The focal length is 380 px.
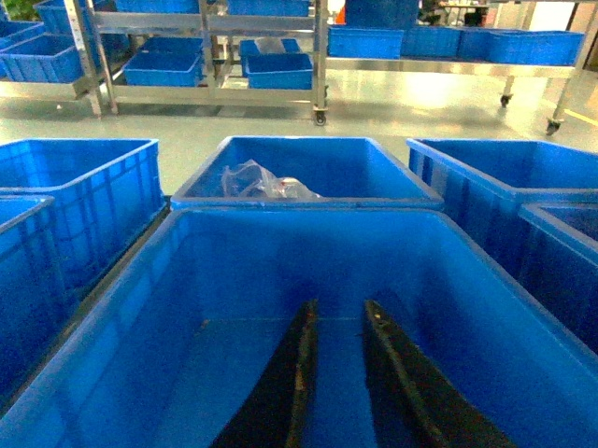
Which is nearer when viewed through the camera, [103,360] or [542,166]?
[103,360]

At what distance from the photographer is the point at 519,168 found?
3.070 feet

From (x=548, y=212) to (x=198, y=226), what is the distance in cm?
41.7

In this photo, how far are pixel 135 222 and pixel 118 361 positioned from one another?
1.797ft

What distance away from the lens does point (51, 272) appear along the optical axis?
0.474 metres

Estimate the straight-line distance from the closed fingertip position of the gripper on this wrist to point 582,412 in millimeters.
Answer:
210

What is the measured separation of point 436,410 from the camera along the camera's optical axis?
66 millimetres

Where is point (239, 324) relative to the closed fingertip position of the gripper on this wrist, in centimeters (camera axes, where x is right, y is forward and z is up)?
(-9.7, 39.4, -9.7)

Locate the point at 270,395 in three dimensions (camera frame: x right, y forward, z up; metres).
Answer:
(-0.007, 0.067, -0.029)

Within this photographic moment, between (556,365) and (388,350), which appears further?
(556,365)

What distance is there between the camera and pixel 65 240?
0.522m

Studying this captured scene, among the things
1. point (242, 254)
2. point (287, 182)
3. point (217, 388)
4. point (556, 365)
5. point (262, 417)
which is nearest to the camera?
point (262, 417)

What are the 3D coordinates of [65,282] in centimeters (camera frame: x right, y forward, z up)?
(-32.8, 51.0, -6.7)

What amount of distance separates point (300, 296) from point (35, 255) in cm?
32.0

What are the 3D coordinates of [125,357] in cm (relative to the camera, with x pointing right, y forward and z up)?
(-13.6, 28.2, -9.3)

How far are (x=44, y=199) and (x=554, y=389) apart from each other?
0.559 metres

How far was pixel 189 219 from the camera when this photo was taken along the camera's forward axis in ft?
1.467

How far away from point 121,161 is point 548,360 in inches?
27.91

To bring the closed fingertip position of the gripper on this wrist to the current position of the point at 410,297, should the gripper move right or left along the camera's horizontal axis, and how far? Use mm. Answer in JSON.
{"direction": "right", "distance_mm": 124}

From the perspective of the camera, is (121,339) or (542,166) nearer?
(121,339)

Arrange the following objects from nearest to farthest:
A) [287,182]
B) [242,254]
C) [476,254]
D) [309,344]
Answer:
[309,344], [476,254], [242,254], [287,182]

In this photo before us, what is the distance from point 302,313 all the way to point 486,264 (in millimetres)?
281

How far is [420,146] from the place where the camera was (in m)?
0.821

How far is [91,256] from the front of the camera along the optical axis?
587 millimetres

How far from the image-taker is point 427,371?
2.90 inches

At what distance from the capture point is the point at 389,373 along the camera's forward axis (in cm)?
8.1

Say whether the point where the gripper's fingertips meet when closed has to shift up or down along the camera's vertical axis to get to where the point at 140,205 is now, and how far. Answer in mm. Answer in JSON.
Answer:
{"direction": "up", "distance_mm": 79}
